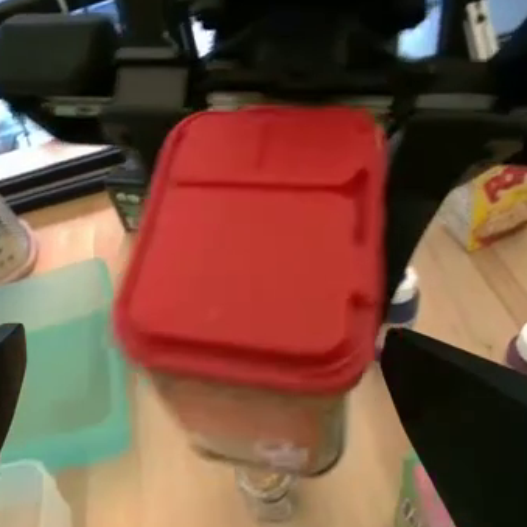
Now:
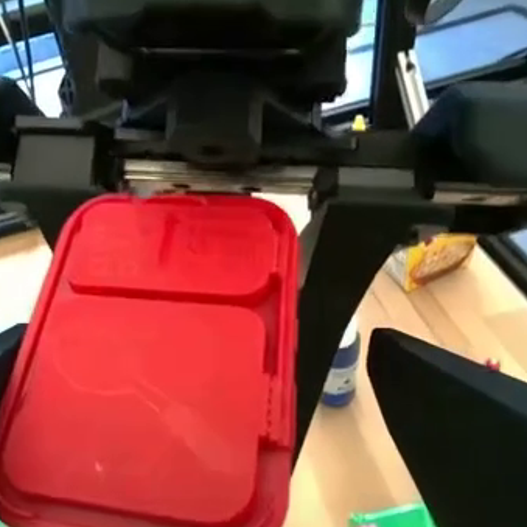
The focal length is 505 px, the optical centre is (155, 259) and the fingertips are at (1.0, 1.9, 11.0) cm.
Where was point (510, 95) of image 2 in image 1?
out of view
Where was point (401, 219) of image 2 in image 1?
[479, 135]
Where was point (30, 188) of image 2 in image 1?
[130, 112]
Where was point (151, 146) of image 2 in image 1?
[240, 74]
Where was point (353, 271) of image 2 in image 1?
[431, 181]
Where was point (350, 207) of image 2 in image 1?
[431, 123]
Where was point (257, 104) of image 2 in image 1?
[342, 32]
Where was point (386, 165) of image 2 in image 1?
[463, 90]
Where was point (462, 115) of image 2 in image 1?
out of view
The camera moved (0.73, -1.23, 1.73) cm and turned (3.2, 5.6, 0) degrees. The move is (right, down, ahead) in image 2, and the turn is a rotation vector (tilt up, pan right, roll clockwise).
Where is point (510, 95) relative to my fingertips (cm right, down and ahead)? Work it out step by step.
Match in image 1: out of view, so can't triangulate
Estimated depth ≈ 11.1 cm
Right of the camera = (x - centre x) × depth / focal length = (510 - 155) × 11.1 / 505 = 7.8 cm
Down from the camera = (y - centre y) × depth / focal length = (95 - 259) × 11.1 / 505 = -3.6 cm
Offset = (right, down, depth) - fingertips = (7.8, -3.6, 11.1) - (1.0, 1.9, 11.0) = (6.8, -5.5, 0.1) cm
Would the fingertips close on that exact spot? no
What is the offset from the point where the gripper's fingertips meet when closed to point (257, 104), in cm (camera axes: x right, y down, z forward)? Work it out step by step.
Match in image 1: (342, 32)
Lens distortion: too large to triangulate
Estimated depth ≈ 12.3 cm
Right of the camera = (x - centre x) × depth / focal length = (257 - 155) × 12.3 / 505 = 2.5 cm
Down from the camera = (y - centre y) × depth / focal length = (104 - 259) × 12.3 / 505 = -3.8 cm
Offset = (right, down, depth) - fingertips = (2.5, -3.8, 12.3) - (1.0, 1.9, 11.0) = (1.5, -5.7, 1.3) cm
Would the fingertips close on that exact spot? no
